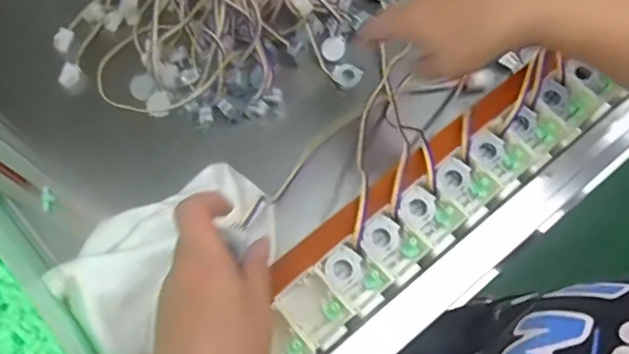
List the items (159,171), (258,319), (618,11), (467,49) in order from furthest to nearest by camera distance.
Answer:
(159,171)
(467,49)
(618,11)
(258,319)

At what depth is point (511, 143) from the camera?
16.22 inches

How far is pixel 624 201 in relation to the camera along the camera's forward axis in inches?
39.85

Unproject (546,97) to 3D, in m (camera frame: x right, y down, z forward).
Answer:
(0.179, -0.062, 0.427)

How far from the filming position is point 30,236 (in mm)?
525

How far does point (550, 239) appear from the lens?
1083 mm

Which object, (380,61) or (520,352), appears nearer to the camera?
(520,352)

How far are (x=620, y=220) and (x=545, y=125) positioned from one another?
732mm

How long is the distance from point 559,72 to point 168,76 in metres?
0.38

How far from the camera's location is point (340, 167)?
0.62m

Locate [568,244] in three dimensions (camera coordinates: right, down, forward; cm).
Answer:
(49.2, 13.0, 107.0)

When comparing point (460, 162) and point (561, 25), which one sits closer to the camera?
point (561, 25)

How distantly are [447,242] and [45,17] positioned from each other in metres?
0.59

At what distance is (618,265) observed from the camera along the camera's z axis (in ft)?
3.37

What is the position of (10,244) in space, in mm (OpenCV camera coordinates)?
(-254, 56, 459)

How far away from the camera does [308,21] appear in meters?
0.58

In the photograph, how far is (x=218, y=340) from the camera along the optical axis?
0.29 meters

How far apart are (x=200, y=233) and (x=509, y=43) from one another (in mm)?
239

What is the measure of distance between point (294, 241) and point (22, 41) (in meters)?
0.43

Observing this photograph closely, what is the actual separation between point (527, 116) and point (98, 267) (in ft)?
1.19

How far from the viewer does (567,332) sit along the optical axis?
0.25 metres

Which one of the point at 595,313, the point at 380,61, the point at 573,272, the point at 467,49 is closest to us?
the point at 595,313
